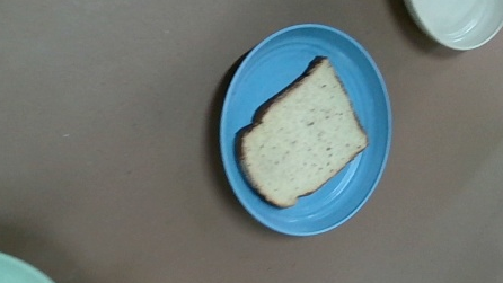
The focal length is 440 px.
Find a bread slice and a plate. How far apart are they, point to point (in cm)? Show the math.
Bread slice: at (303, 136), depth ~ 41.8 cm
Plate: at (279, 59), depth ~ 41.1 cm
Difference across the image ~ 7.7 cm
Depth difference = 41.8 - 41.1 = 0.7 cm
Straight-line distance = sqrt(difference across the image**2 + depth difference**2) = sqrt(7.7**2 + 0.7**2) = 7.7 cm
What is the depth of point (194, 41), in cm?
38.2
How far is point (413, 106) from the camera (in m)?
0.50
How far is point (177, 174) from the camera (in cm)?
38.6
